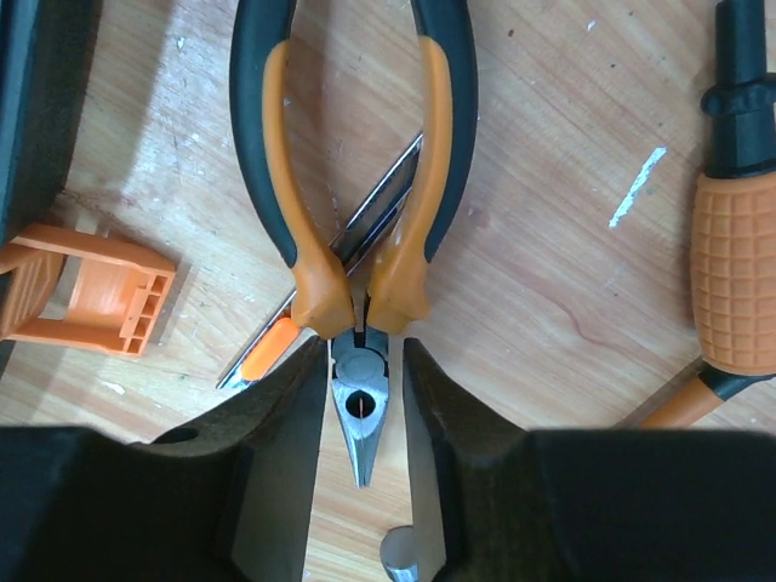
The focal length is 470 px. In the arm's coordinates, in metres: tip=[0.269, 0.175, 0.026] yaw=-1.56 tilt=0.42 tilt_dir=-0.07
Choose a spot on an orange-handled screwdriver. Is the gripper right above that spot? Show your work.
Orange-handled screwdriver: at (734, 215)
Spot straight below the gripper: (364, 349)
Error right in the image ≈ 0.099 m
Error up in the image ≈ 0.045 m
Image right, in the arm's axes = (cos(yaw), sin(yaw)) = (cos(-1.56), sin(-1.56)) = (0.011, -1.000)
Image up, in the arm's axes = (-sin(yaw), cos(yaw)) = (1.000, 0.011)
Move = error right · image right + error up · image up = 0.099 · (0.011, -1.000) + 0.045 · (1.000, 0.011) = (0.046, -0.099) m
Goal = tip + move = (0.269, 0.175) + (0.046, -0.099) = (0.315, 0.076) m
Length of the move = √(0.046² + (-0.099)²) = 0.109 m
Lined up (within 0.02 m)? 0.109 ≥ 0.02, so no
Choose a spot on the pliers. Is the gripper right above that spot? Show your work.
Pliers: at (394, 302)
Spot straight below the gripper: (364, 349)
Error right in the image ≈ 0.009 m
Error up in the image ≈ 0.023 m
Image right, in the arm's axes = (cos(yaw), sin(yaw)) = (cos(-1.56), sin(-1.56)) = (0.011, -1.000)
Image up, in the arm's axes = (-sin(yaw), cos(yaw)) = (1.000, 0.011)
Move = error right · image right + error up · image up = 0.009 · (0.011, -1.000) + 0.023 · (1.000, 0.011) = (0.023, -0.009) m
Goal = tip + move = (0.269, 0.175) + (0.023, -0.009) = (0.292, 0.166) m
Length of the move = √(0.023² + (-0.009)²) = 0.025 m
Lined up (within 0.02 m)? 0.025 ≥ 0.02, so no
